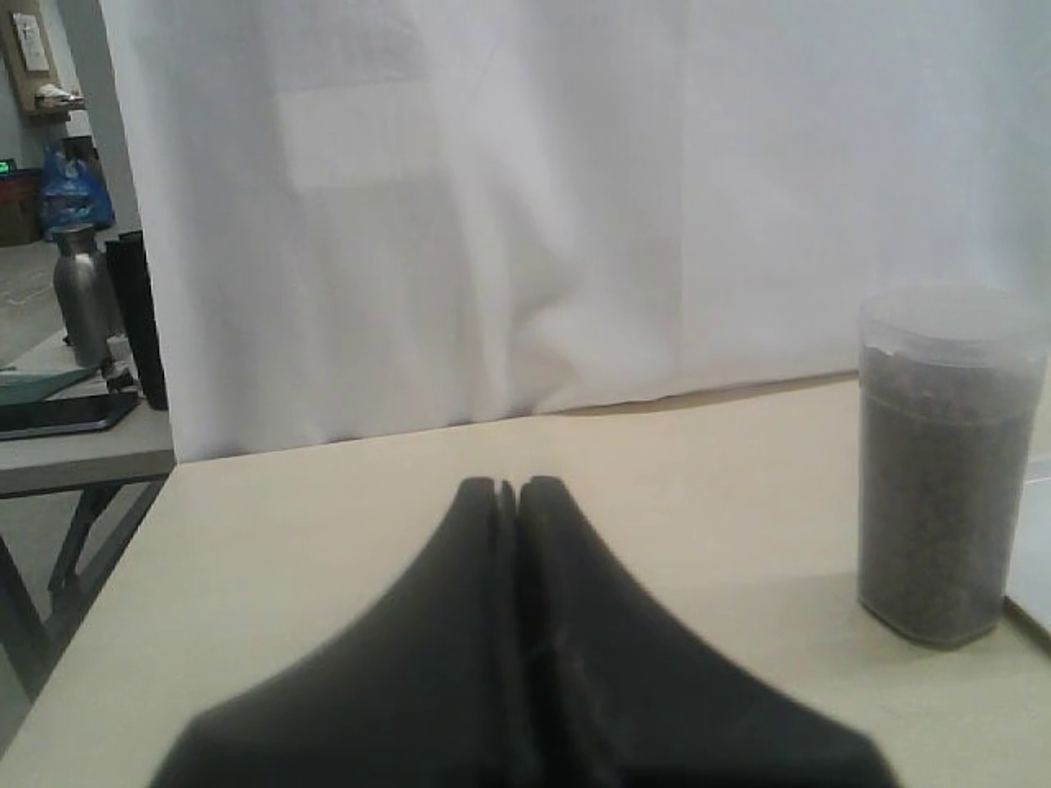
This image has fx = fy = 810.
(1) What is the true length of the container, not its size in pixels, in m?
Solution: 0.191
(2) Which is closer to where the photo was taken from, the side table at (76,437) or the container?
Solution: container
